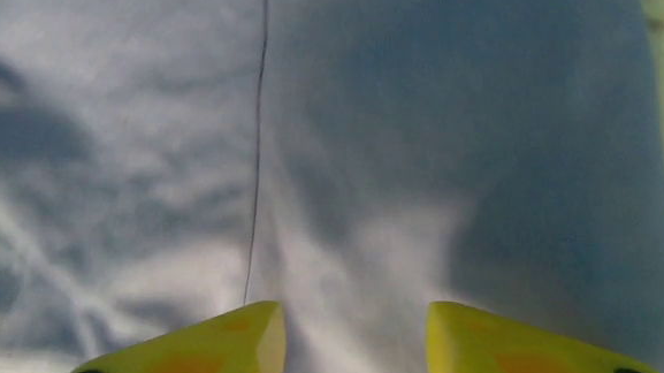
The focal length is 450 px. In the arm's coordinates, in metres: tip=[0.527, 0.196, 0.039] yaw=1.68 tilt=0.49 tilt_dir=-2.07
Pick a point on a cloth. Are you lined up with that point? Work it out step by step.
Cloth: pixel (355, 99)
Where the gripper would land: (384, 285)
Error right in the picture ≈ -0.006 m
Error up in the picture ≈ 0.045 m
Picture right, in the arm's axes = (cos(yaw), sin(yaw)) = (cos(1.68), sin(1.68)) = (-0.109, 0.994)
Picture up, in the arm's axes = (-sin(yaw), cos(yaw)) = (-0.994, -0.109)
Move = error right * picture right + error up * picture up = -0.006 * (-0.109, 0.994) + 0.045 * (-0.994, -0.109) = (-0.044, -0.011) m
Goal = tip + move = (0.527, 0.196) + (-0.044, -0.011) = (0.483, 0.185) m
Distance to move = sqrt((-0.044)^2 + (-0.011)^2) = 0.045 m
Lined up (within 0.02 m)? 0.045 >= 0.02, so no
